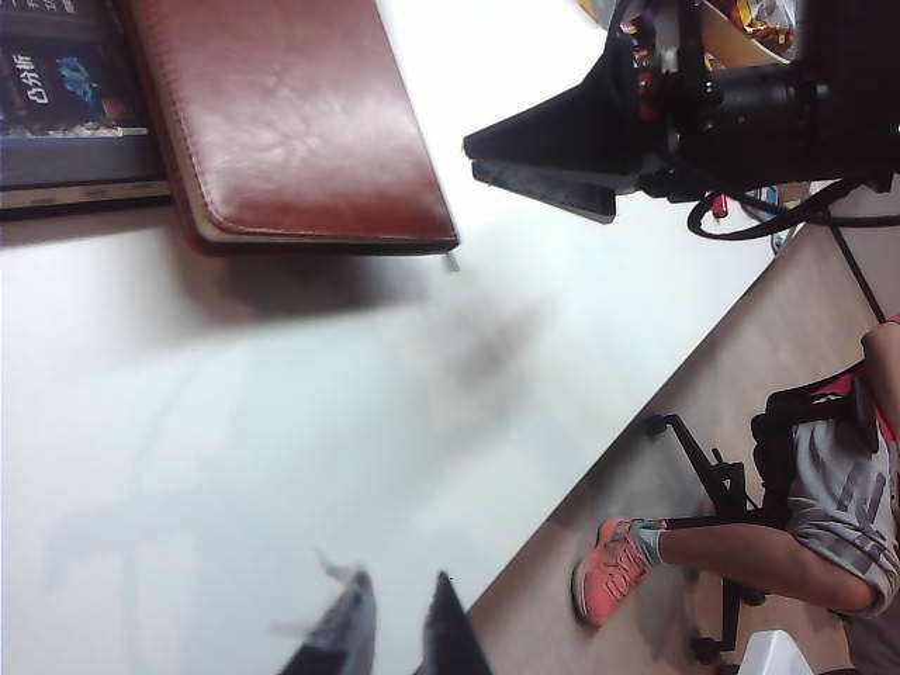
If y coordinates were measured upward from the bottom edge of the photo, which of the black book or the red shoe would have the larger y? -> the black book
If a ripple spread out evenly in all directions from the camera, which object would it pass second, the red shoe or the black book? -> the red shoe
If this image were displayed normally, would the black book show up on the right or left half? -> left
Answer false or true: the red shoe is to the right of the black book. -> true
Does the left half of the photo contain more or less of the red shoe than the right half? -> less
